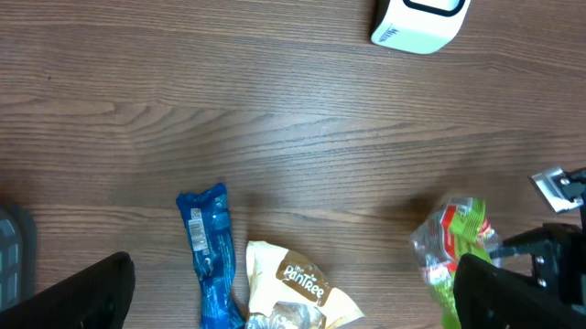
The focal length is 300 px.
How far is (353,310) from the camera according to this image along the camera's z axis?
374 mm

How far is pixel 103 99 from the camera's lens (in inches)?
13.66

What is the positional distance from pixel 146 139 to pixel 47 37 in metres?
0.156

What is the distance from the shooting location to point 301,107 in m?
0.377

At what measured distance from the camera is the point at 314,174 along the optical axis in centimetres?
38.5

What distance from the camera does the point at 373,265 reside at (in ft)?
1.328

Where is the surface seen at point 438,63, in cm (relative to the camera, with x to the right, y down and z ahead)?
(19.1, -13.7, 39.6)

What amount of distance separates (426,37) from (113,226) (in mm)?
436

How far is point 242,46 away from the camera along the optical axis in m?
0.363

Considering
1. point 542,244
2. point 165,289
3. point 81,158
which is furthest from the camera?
point 165,289

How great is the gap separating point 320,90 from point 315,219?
0.168 metres

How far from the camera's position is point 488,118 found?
411 mm

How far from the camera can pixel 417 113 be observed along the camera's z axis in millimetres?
397

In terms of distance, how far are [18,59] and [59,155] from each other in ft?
0.377

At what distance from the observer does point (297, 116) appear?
1.238 ft

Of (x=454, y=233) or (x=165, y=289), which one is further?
(x=165, y=289)

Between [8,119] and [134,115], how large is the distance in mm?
136

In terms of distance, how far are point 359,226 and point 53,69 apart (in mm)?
416

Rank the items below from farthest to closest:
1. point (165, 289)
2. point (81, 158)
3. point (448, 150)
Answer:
point (448, 150), point (165, 289), point (81, 158)

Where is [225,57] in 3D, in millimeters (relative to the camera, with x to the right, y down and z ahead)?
(-85, -132, 362)

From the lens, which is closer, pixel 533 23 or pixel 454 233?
pixel 454 233

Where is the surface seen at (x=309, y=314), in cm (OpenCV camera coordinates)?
(1.7, 17.9, 35.4)

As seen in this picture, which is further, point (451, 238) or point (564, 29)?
point (564, 29)
